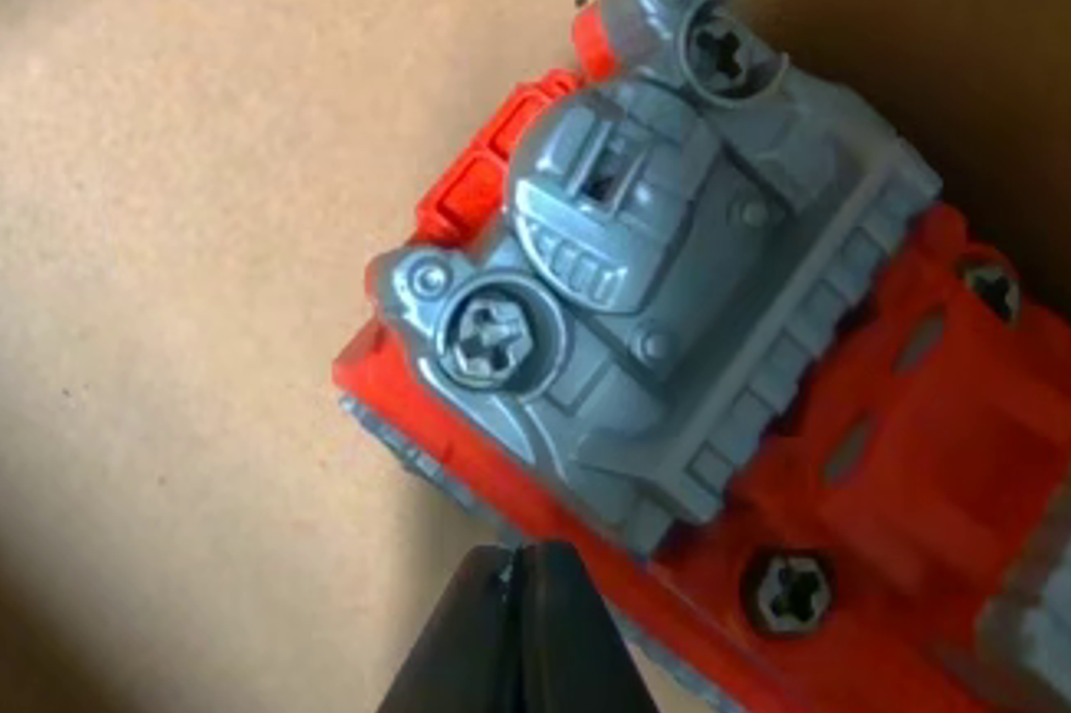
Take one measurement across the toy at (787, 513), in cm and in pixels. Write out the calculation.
True span ~ 6.0 cm
Edge pixels: (669, 661), (996, 253)
Apparent span = sqrt((996 - 669)**2 + (661 - 253)**2) = 523 px
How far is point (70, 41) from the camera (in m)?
0.154
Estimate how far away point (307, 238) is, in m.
0.161
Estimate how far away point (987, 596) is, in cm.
10.0
